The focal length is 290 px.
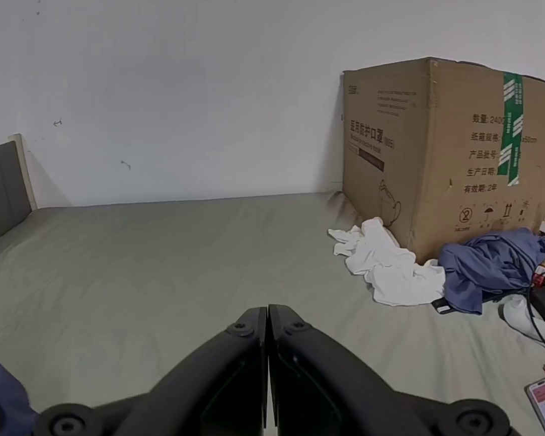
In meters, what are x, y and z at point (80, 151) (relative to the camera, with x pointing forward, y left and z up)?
(1.075, 0.863, 0.276)

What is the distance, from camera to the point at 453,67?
0.456 meters

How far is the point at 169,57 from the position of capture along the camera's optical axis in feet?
3.107

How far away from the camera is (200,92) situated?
1016mm

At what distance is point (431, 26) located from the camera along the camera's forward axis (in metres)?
0.924

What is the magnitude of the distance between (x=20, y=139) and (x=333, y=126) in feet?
4.904

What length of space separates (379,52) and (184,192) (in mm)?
1011

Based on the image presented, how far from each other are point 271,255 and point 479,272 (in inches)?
20.25

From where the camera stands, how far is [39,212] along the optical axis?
108.3cm

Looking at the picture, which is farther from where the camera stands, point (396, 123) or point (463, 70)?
point (396, 123)

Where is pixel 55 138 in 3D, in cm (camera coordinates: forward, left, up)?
(103.8, 100.5, 33.9)

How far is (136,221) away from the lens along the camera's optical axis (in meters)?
0.987

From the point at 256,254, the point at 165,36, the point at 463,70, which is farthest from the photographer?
the point at 165,36

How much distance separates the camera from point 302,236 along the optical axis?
2.797ft

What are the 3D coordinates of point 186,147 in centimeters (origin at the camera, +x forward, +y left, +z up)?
(110.3, 35.1, 28.3)

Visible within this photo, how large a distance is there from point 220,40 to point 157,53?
0.839 feet

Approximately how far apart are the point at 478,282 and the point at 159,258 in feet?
2.645

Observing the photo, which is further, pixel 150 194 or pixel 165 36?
pixel 150 194

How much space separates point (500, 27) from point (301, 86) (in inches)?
44.37

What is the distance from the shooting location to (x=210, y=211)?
1043 millimetres

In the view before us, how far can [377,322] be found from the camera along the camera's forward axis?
0.515 meters

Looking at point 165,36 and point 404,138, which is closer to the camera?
point 404,138

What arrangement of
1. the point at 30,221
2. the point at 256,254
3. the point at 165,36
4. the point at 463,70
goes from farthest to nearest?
the point at 30,221 → the point at 165,36 → the point at 256,254 → the point at 463,70
